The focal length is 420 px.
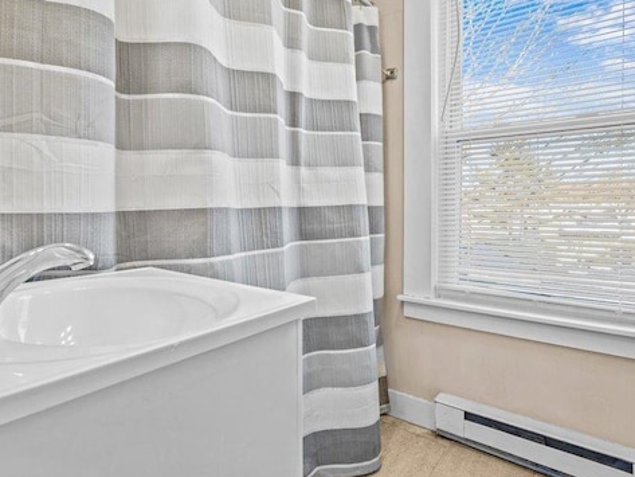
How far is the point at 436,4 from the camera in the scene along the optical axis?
63.9 inches

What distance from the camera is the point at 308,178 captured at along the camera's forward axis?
145 cm

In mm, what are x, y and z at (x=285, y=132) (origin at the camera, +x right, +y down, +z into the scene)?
(-104, -347, 1353)

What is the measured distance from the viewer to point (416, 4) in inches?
64.6

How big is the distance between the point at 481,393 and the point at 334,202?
896 millimetres

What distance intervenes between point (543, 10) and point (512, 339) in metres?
1.17

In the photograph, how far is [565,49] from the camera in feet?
4.52

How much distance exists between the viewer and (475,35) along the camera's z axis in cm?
156

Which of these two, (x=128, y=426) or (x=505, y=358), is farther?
(x=505, y=358)

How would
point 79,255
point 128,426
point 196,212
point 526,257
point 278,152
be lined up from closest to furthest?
point 128,426 → point 79,255 → point 196,212 → point 278,152 → point 526,257

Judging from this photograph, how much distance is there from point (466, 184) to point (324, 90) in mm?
660

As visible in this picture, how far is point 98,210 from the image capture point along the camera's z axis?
0.91 metres

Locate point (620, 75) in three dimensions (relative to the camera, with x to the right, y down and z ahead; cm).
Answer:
(97, -52, 129)

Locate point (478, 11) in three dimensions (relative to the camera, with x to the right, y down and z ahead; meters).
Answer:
(0.62, -0.88, 1.56)

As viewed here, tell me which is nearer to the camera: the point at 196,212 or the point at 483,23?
the point at 196,212

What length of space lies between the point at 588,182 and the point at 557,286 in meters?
0.37

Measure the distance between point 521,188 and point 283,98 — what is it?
897 millimetres

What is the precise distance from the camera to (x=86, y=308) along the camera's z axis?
2.64 feet

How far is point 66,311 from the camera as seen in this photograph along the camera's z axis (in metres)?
0.79

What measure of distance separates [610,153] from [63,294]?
156 cm

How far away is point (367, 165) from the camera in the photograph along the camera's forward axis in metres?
1.71

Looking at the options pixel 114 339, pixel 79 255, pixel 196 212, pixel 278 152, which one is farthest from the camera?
pixel 278 152
